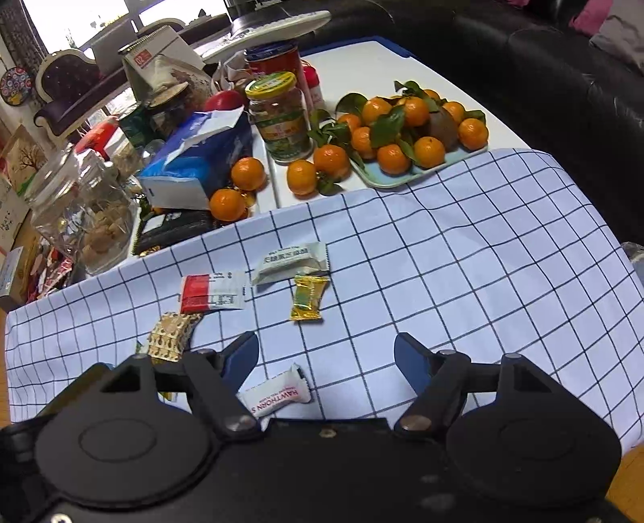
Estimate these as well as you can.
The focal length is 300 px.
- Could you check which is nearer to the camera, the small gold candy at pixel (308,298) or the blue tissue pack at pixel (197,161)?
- the small gold candy
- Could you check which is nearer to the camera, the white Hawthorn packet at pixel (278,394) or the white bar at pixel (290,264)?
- the white Hawthorn packet
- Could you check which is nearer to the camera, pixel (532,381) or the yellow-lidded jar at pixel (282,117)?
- pixel (532,381)
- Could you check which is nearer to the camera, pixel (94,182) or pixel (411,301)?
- pixel (411,301)
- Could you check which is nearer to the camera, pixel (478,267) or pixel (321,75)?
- pixel (478,267)
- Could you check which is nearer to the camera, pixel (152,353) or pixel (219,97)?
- pixel (152,353)
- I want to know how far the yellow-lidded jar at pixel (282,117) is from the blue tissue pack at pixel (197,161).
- roughly 4.5 in
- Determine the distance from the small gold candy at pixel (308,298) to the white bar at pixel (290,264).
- roughly 1.6 in
